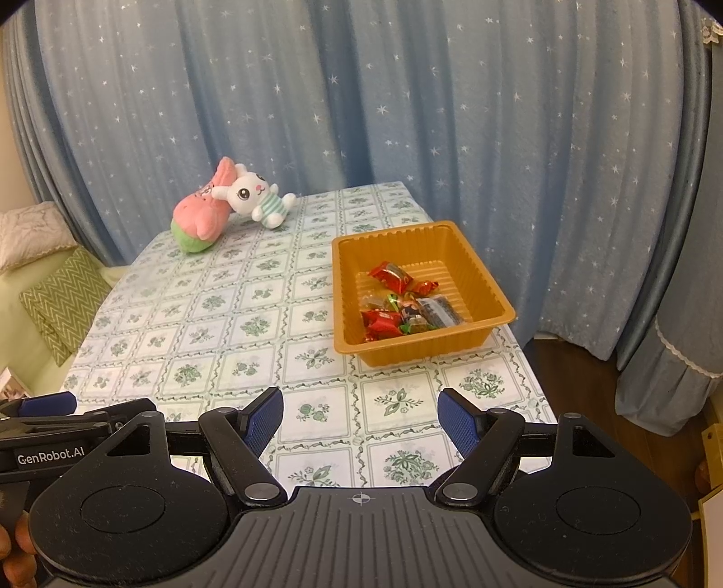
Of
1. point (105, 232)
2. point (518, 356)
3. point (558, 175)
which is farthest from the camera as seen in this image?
point (105, 232)

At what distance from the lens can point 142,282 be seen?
0.729 meters

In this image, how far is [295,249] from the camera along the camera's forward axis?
708mm

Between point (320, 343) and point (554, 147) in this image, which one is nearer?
point (320, 343)

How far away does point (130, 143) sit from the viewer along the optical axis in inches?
38.40

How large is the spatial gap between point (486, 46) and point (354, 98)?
0.421 m

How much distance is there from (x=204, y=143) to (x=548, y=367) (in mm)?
1627

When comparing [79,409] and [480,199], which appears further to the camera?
[480,199]

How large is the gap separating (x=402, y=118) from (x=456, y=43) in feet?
0.944

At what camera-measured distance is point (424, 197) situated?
103.3 cm

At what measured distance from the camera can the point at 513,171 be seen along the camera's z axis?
872 mm

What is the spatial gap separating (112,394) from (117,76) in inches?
45.91

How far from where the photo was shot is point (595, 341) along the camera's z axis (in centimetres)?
122.2

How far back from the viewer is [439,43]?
71.1 centimetres

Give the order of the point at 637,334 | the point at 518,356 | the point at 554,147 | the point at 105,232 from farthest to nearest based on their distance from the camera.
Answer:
the point at 105,232 > the point at 637,334 > the point at 554,147 > the point at 518,356

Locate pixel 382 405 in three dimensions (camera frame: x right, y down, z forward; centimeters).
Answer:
(2.7, 10.9, 39.3)

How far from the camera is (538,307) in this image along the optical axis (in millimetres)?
1251

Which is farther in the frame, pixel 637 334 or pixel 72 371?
pixel 637 334

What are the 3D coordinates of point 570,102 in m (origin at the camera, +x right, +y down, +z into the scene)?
(0.633, -0.633, 0.725)

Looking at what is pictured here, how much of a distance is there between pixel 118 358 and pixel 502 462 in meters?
0.673

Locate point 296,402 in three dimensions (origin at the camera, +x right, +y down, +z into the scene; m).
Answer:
(-0.079, 0.113, 0.412)

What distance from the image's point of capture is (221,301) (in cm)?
60.9

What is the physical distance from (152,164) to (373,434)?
125.2cm
